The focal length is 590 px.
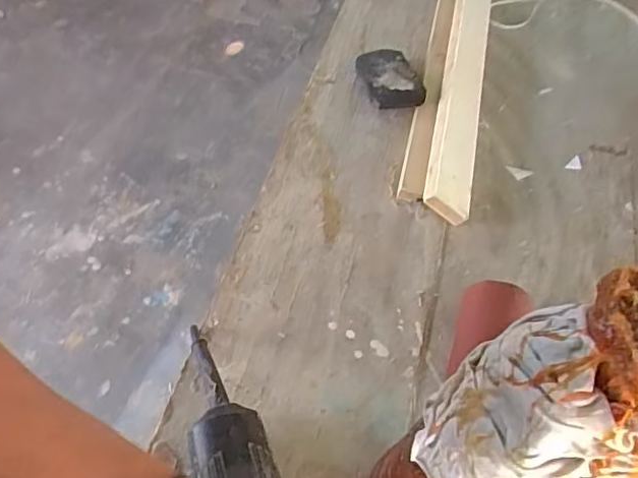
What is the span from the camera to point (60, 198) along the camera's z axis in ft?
5.012

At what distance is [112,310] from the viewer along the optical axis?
136.6 centimetres

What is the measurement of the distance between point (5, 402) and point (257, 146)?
1.351 m

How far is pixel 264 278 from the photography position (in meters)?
0.566

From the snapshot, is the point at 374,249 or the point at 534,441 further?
the point at 374,249

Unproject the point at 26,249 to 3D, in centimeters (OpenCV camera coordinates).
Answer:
(-73.2, 2.7, 144.0)

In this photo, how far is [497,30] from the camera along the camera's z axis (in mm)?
783

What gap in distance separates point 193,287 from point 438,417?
44.91 inches

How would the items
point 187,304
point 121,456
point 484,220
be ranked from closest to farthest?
point 121,456 → point 484,220 → point 187,304

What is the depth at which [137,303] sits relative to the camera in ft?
4.522

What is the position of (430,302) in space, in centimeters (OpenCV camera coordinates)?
(10.7, 6.1, 57.7)

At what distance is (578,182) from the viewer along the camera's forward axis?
67.0cm

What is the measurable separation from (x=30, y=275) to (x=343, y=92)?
41.47 inches

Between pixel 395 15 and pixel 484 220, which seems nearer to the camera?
pixel 484 220

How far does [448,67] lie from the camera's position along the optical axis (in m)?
0.715

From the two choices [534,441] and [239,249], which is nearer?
[534,441]

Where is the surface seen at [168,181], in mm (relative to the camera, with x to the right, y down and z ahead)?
(-402, -154, 1558)

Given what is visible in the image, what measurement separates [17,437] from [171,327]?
3.506ft

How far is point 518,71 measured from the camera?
762mm

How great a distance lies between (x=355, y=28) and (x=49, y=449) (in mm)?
623

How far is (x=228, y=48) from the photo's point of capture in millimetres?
1860

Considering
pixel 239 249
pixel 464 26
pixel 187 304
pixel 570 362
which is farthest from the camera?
pixel 187 304

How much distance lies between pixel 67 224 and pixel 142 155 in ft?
0.927
